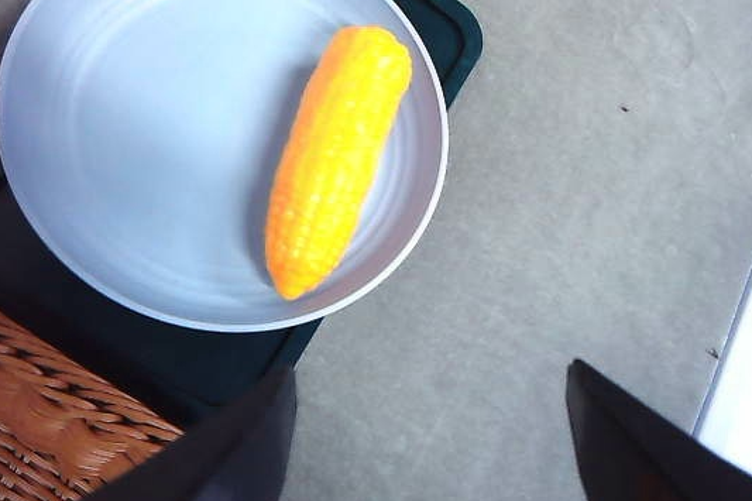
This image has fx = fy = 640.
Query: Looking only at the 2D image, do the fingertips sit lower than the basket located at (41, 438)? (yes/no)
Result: no
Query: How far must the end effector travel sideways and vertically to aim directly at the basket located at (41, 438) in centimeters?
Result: left: 15.8, down: 9.8
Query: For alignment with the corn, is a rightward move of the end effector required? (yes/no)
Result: no
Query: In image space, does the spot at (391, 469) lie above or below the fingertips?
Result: below
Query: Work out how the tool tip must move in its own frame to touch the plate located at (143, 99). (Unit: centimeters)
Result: left: 14.5, up: 1.8, forward: 21.5
